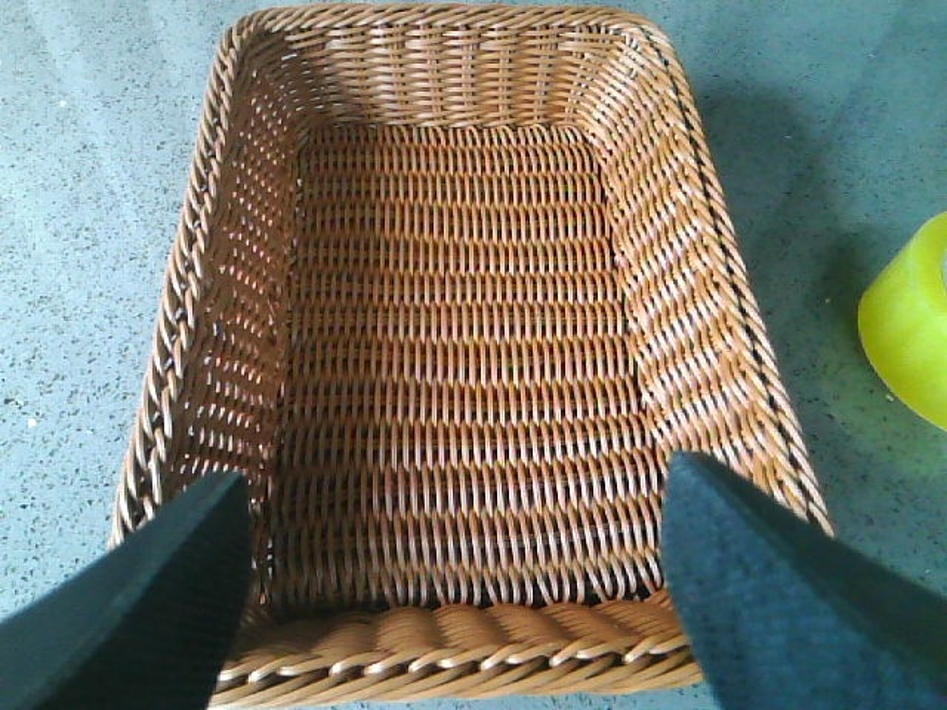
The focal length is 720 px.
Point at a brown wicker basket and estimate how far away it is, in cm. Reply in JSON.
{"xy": [459, 303], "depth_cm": 36.2}
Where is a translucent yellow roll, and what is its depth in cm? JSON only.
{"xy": [903, 309], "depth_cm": 34.5}
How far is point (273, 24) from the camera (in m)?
0.392
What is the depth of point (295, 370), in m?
0.339
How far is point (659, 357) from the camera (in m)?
0.337
